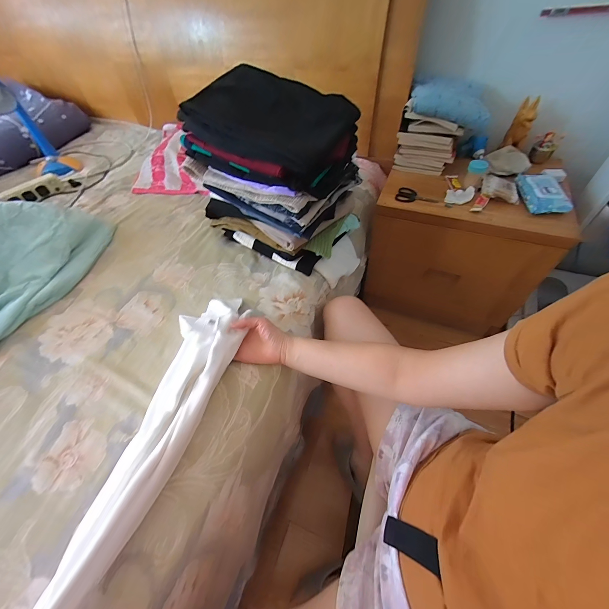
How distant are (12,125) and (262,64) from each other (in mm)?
982

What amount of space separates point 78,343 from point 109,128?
3.697ft

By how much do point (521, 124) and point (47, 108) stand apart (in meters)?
1.722

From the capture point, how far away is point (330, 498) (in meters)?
0.820

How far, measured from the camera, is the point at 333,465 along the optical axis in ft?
2.856

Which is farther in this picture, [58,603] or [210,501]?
[210,501]

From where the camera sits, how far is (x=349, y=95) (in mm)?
866

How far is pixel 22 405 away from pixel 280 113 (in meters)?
0.730

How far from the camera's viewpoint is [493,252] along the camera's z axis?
30.34 inches

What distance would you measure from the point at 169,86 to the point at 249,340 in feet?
3.479

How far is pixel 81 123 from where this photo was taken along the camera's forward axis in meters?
1.240

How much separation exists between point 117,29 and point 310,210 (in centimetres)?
105.6

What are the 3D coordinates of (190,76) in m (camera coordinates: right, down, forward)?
(-0.397, -0.791, 0.983)

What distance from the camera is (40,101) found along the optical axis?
1175mm

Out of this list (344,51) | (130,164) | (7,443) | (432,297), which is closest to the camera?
(7,443)

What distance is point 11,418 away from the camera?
1.659 feet

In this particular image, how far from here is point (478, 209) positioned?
73.7cm

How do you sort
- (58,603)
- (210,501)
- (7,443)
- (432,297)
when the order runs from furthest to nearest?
(432,297) > (7,443) > (210,501) > (58,603)

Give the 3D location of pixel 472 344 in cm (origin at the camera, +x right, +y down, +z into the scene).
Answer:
(20.4, 4.8, 34.1)

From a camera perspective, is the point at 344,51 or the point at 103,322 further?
the point at 344,51

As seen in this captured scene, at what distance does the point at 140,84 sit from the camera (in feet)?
3.567

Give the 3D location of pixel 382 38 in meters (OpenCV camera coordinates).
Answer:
(0.183, -0.626, 0.666)

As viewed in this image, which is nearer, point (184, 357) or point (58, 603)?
point (58, 603)
